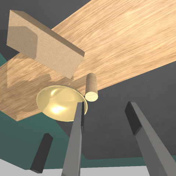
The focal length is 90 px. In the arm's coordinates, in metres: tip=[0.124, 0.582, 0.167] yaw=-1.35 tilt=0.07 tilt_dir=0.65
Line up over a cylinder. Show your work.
Cylinder: at (91, 87)
Going straight down, the gripper lands at: (97, 59)
Gap right in the picture: about -0.015 m
Gap up in the picture: about -0.040 m
Picture right, in the arm's axes = (cos(yaw), sin(yaw)) = (cos(-1.35), sin(-1.35)) = (0.219, -0.976)
Picture up, in the arm's axes = (-sin(yaw), cos(yaw)) = (0.976, 0.219)
Move = gap right * picture right + gap up * picture up = -0.015 * (0.219, -0.976) + (-0.040) * (0.976, 0.219) = (-0.042, 0.006) m
Target = tip + move = (0.124, 0.582) + (-0.042, 0.006) = (0.082, 0.588) m
Length of the move = sqrt((-0.042)^2 + 0.006^2) = 0.042 m
Lined up before moving (within 0.02 m)? 0.042 >= 0.02, so no
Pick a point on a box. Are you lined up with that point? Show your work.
Box: at (42, 44)
Going straight down, the gripper lands at: (97, 59)
Gap right in the picture: about -0.114 m
Gap up in the picture: about 0.045 m
Picture right, in the arm's axes = (cos(yaw), sin(yaw)) = (cos(-1.35), sin(-1.35)) = (0.219, -0.976)
Picture up, in the arm's axes = (-sin(yaw), cos(yaw)) = (0.976, 0.219)
Move = gap right * picture right + gap up * picture up = -0.114 * (0.219, -0.976) + 0.045 * (0.976, 0.219) = (0.019, 0.121) m
Target = tip + move = (0.124, 0.582) + (0.019, 0.121) = (0.143, 0.703) m
Length of the move = sqrt(0.019^2 + 0.121^2) = 0.122 m
Lined up (within 0.02 m)? 0.122 >= 0.02, so no
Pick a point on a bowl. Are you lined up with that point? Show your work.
Bowl: at (60, 102)
Going straight down, the gripper lands at: (97, 59)
Gap right in the picture: about -0.124 m
Gap up in the picture: about -0.154 m
Picture right, in the arm's axes = (cos(yaw), sin(yaw)) = (cos(-1.35), sin(-1.35)) = (0.219, -0.976)
Picture up, in the arm's axes = (-sin(yaw), cos(yaw)) = (0.976, 0.219)
Move = gap right * picture right + gap up * picture up = -0.124 * (0.219, -0.976) + (-0.154) * (0.976, 0.219) = (-0.177, 0.087) m
Target = tip + move = (0.124, 0.582) + (-0.177, 0.087) = (-0.053, 0.669) m
Length of the move = sqrt((-0.177)^2 + 0.087^2) = 0.197 m
Lined up (within 0.02 m)? 0.197 >= 0.02, so no
